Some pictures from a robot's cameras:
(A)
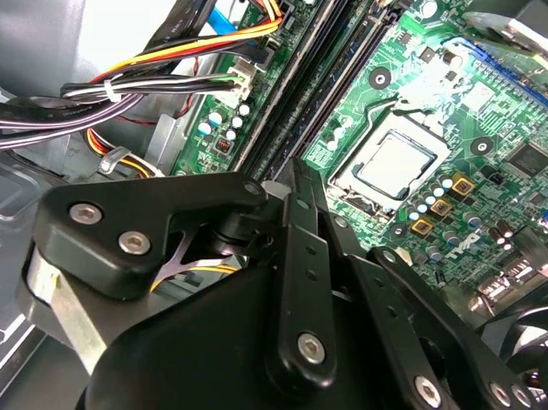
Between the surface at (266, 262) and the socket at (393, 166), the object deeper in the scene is the socket at (393, 166).
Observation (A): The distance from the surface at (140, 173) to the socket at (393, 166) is 15.6 centimetres.
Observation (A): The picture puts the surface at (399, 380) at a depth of 6.6 centimetres.
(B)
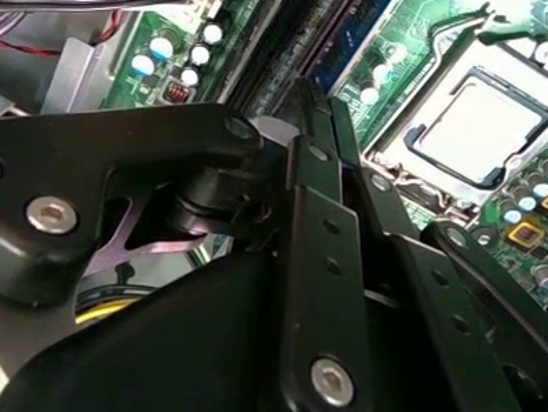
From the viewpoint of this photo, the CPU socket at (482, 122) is 18.5 centimetres away.
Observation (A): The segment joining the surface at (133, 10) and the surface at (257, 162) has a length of 11.6 centimetres.
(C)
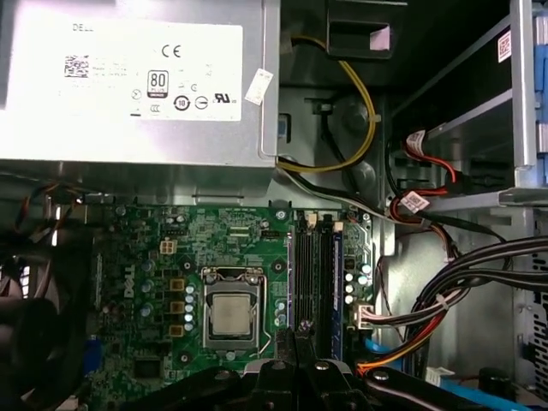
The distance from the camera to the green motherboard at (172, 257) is 27.9 centimetres.
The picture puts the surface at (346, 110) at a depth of 30.5 centimetres.
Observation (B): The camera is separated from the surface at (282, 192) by 11.0 centimetres.
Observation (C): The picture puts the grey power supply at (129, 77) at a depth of 14.3 centimetres.
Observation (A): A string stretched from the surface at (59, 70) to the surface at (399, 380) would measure 25.9 centimetres.
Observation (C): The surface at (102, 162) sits 14.2 centimetres from the camera.
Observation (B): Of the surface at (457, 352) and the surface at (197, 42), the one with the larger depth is the surface at (197, 42).
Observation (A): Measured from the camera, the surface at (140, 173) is 21.4 centimetres away.
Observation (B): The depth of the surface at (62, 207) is 7.8 centimetres.
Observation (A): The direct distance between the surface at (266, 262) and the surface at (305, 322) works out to 3.2 centimetres.
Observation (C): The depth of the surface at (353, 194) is 28.8 centimetres.
